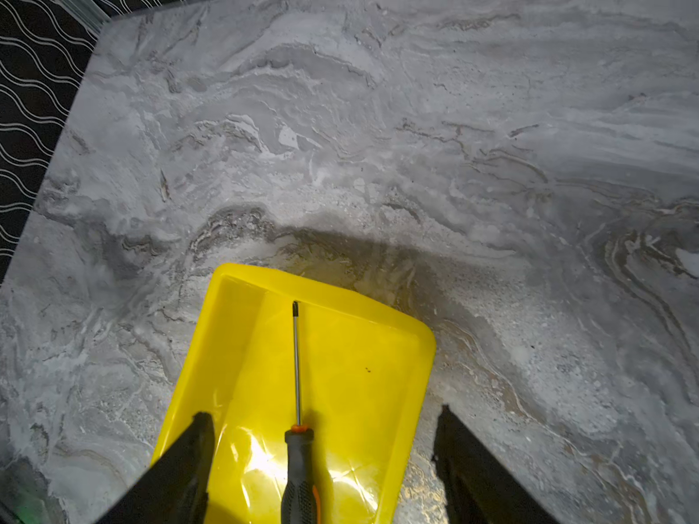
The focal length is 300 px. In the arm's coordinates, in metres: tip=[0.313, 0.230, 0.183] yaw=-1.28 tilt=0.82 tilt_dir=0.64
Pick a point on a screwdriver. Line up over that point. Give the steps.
Screwdriver: at (300, 501)
Spot straight below the gripper: (396, 383)
Error right in the picture ≈ -0.074 m
Error up in the picture ≈ -0.078 m
Picture right, in the arm's axes = (cos(yaw), sin(yaw)) = (cos(-1.28), sin(-1.28)) = (0.287, -0.958)
Picture up, in the arm's axes = (-sin(yaw), cos(yaw)) = (0.958, 0.287)
Move = error right × picture right + error up × picture up = -0.074 × (0.287, -0.958) + (-0.078) × (0.958, 0.287) = (-0.096, 0.049) m
New position = tip + move = (0.313, 0.230) + (-0.096, 0.049) = (0.217, 0.279) m
Distance to move = √((-0.096)² + 0.049²) = 0.108 m
Already lined up (within 0.02 m)? 0.108 ≥ 0.02, so no
